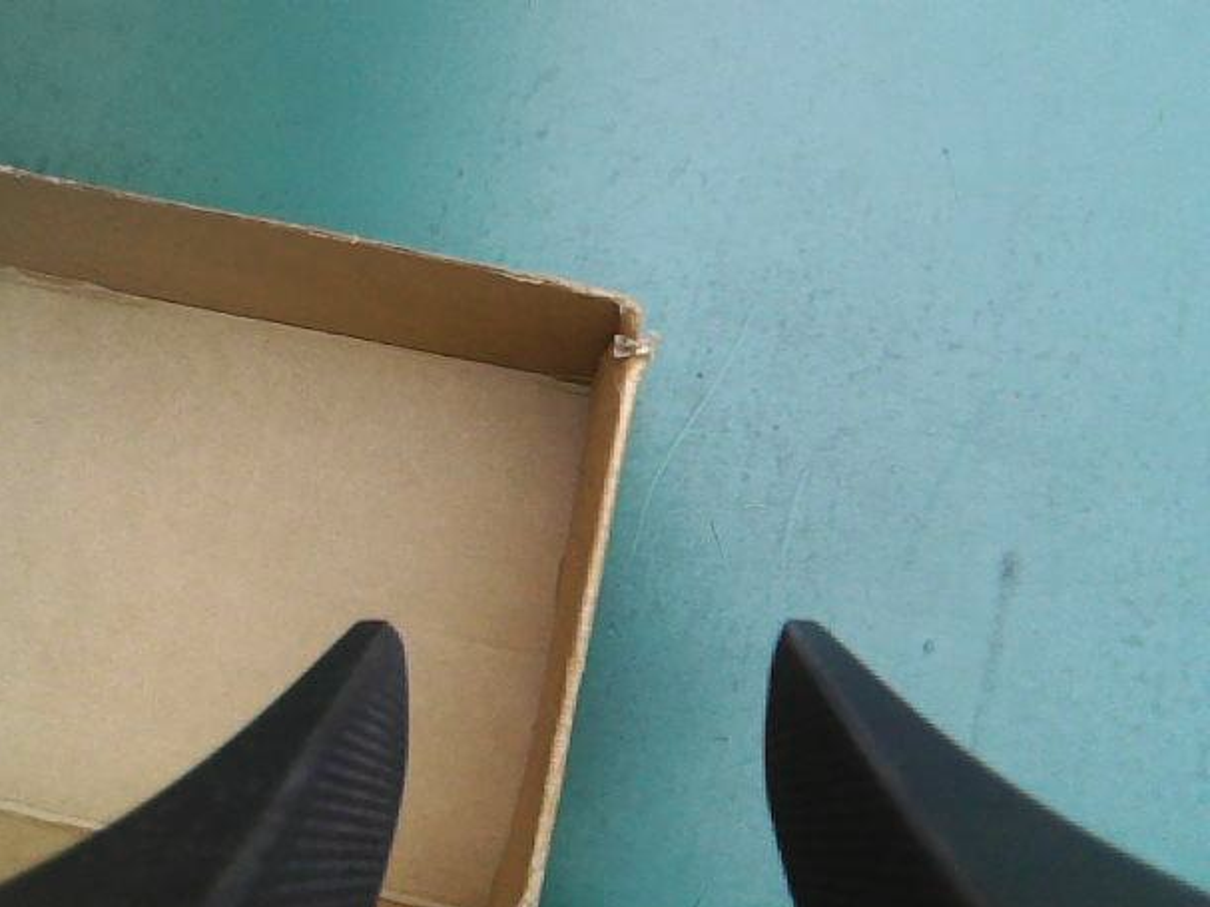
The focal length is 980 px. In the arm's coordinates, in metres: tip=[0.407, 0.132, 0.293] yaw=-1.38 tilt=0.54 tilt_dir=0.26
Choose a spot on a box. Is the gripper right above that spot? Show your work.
Box: pixel (234, 437)
Spot straight below the gripper: (593, 638)
Error right in the picture ≈ -0.123 m
Error up in the picture ≈ 0.064 m
Picture right, in the arm's axes = (cos(yaw), sin(yaw)) = (cos(-1.38), sin(-1.38)) = (0.190, -0.982)
Picture up, in the arm's axes = (-sin(yaw), cos(yaw)) = (0.982, 0.190)
Move = error right × picture right + error up × picture up = -0.123 × (0.190, -0.982) + 0.064 × (0.982, 0.190) = (0.039, 0.133) m
New position = tip + move = (0.407, 0.132) + (0.039, 0.133) = (0.446, 0.265) m
Distance to move = √(0.039² + 0.133²) = 0.139 m
Lined up (within 0.02 m)? 0.139 ≥ 0.02, so no
